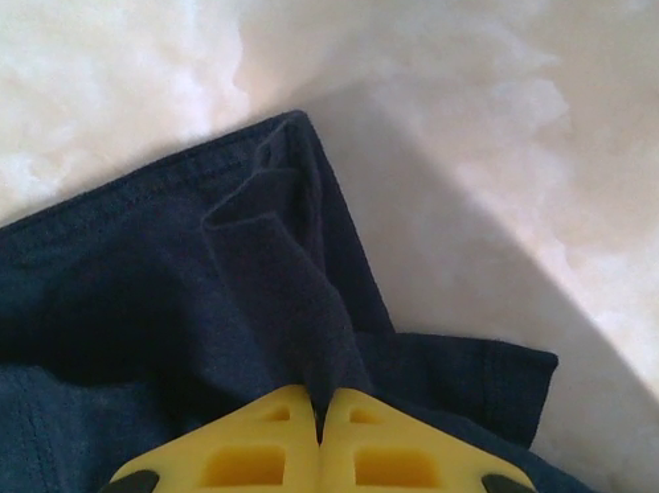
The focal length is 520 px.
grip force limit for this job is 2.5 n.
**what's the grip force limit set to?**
2.5 n

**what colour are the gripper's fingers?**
the gripper's fingers are yellow.

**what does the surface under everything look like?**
it's a pale cream surface with a mottled, marble-like pattern.

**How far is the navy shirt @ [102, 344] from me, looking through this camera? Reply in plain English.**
Seen from the camera, the navy shirt @ [102, 344] lies at a depth of 0.154 m.

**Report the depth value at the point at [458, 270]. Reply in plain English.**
The camera sees the point at [458, 270] at a depth of 0.155 m.

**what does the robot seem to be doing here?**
it seems to be handling a piece of fabric, maybe to fold or straighten it.

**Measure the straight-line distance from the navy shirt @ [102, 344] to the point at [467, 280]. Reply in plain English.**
A straight line from the navy shirt @ [102, 344] to the point at [467, 280] would be 0.110 m long.

